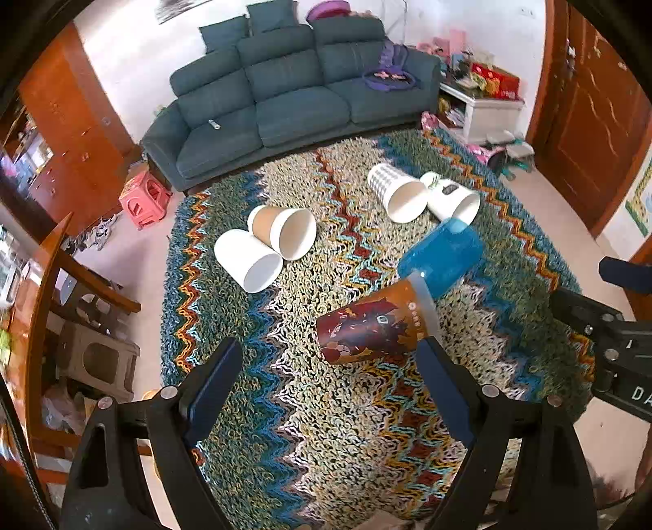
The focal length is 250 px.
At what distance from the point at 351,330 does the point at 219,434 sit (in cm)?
20.8

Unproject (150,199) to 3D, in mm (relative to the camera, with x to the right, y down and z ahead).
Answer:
(-1245, -520, 1399)

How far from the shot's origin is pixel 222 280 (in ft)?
1.151

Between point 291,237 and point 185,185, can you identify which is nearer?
point 291,237

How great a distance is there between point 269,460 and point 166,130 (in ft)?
5.927

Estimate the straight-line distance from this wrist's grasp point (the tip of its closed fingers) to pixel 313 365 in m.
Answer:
0.157

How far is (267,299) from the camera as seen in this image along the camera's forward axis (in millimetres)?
327

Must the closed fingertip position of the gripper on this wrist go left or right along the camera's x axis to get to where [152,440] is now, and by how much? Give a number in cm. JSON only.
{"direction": "left", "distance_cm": 5.1}

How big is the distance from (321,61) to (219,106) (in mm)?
821

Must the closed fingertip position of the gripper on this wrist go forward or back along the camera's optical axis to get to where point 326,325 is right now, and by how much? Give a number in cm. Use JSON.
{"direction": "forward", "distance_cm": 10.6}

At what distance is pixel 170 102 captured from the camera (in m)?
1.429

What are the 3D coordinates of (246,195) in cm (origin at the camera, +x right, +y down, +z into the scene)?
(-15.6, -14.8, 45.1)

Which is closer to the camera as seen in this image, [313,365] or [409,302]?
[409,302]

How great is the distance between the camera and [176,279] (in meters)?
0.368

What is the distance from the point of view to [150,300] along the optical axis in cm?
117.2

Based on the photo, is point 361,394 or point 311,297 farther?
point 311,297

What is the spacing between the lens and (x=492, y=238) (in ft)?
1.046

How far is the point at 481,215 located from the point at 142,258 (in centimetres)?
181.8

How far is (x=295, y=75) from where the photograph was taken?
140.8cm

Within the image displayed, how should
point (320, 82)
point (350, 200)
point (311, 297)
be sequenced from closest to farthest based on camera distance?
point (311, 297), point (350, 200), point (320, 82)

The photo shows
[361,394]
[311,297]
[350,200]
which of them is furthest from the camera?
[350,200]

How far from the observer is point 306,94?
4.617 ft

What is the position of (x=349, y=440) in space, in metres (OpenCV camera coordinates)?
(0.023, 0.176, 0.221)

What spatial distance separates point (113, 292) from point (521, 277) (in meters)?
1.581

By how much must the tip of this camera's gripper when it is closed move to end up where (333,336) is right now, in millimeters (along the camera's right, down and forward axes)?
(7, 25, 99)

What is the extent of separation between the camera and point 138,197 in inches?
52.93

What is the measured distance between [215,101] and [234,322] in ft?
6.051
